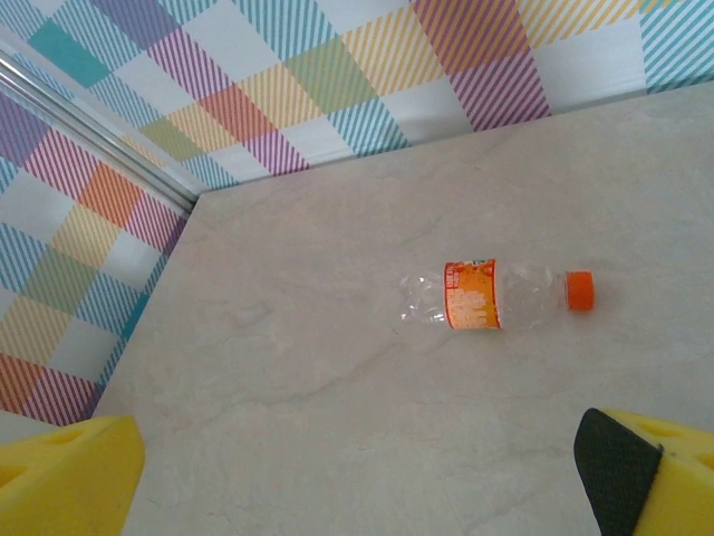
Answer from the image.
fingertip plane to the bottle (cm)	23.7
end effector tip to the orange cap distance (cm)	29.6
